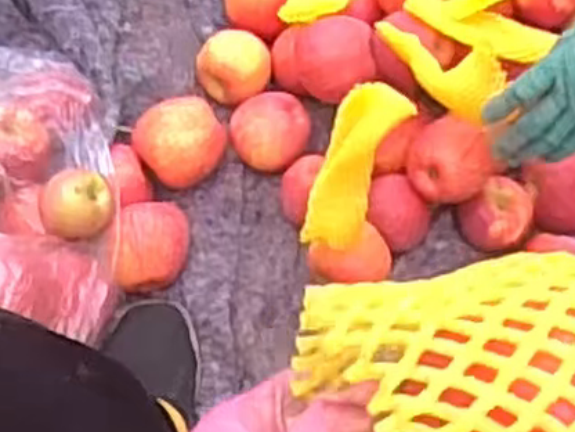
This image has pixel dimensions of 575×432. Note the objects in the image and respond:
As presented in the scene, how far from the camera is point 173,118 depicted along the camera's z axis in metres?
0.92

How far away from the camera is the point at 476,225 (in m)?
0.91

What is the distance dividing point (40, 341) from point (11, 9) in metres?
0.62

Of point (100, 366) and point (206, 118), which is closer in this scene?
point (100, 366)

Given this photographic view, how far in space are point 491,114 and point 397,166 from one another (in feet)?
0.53

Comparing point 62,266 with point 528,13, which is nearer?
point 62,266

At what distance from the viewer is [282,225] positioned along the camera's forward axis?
950 mm

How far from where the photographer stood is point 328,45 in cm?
93.4

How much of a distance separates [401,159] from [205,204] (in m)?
0.20

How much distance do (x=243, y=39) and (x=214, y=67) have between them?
41 mm

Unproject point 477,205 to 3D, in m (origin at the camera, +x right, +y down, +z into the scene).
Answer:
(0.180, -0.010, 0.916)

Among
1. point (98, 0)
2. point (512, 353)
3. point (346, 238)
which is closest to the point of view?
point (512, 353)

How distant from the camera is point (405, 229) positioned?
91.0 centimetres

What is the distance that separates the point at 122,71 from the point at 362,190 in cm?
31.3

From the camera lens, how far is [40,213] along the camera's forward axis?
0.88 m

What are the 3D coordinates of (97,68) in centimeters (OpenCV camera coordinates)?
(-18.9, -14.7, 98.2)

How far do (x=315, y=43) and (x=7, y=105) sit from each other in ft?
0.98

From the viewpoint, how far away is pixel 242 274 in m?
0.93

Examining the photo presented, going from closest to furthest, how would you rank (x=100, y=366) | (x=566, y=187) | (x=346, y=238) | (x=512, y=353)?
(x=512, y=353) → (x=100, y=366) → (x=346, y=238) → (x=566, y=187)

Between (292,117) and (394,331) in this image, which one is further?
(292,117)

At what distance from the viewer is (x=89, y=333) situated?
0.85 meters

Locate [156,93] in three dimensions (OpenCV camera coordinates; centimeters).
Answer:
(-13.1, -12.3, 98.5)

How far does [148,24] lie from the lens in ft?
3.29
